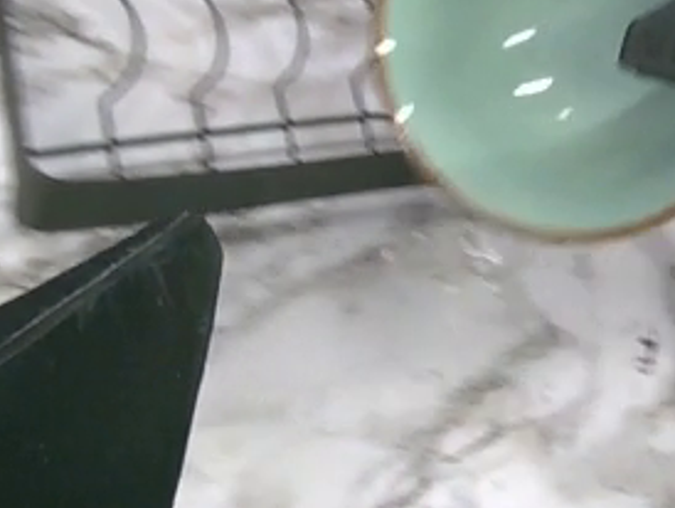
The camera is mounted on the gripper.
[request] For point (597, 85) and point (3, 48), whose distance to the camera is larger?
[reply] point (3, 48)
[request] does the camera sit more than 60 centimeters from point (358, 6)
[reply] no
[request] Tell me the distance from the viewpoint to point (134, 420). (in cm)
[reply] 12.9 centimeters
